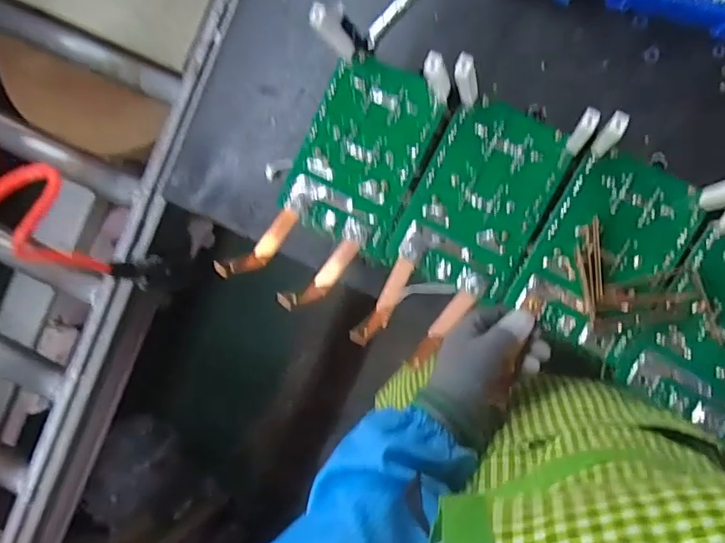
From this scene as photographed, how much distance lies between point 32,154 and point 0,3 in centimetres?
21.7

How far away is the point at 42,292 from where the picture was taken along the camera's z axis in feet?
3.473

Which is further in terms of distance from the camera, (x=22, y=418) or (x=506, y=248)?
(x=22, y=418)

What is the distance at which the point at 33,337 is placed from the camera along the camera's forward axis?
3.458 ft

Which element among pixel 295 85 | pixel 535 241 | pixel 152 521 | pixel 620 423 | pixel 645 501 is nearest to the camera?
pixel 645 501

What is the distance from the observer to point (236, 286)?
1451 mm

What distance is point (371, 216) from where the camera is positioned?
512 millimetres

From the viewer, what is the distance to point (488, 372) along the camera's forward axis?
44.3 cm

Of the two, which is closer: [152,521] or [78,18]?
[78,18]

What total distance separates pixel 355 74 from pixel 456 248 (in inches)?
7.43

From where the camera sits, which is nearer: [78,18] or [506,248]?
[506,248]

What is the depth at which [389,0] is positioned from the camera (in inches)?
24.93

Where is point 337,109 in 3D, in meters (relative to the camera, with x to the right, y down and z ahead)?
(-0.023, -0.154, 0.518)

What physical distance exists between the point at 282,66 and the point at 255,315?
0.889 meters

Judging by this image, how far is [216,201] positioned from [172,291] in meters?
0.835

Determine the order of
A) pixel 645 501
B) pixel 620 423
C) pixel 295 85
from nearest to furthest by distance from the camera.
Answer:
pixel 645 501
pixel 620 423
pixel 295 85

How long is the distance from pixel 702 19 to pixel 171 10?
24.27 inches

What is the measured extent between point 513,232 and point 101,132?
94.0cm

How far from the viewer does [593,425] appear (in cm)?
43.1

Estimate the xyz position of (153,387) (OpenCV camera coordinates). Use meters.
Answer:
(-0.537, 0.299, 1.461)

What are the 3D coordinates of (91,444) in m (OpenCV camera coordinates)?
(-0.384, 0.248, 0.815)

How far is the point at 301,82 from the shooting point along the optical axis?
2.134 feet

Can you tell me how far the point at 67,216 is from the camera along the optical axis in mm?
942
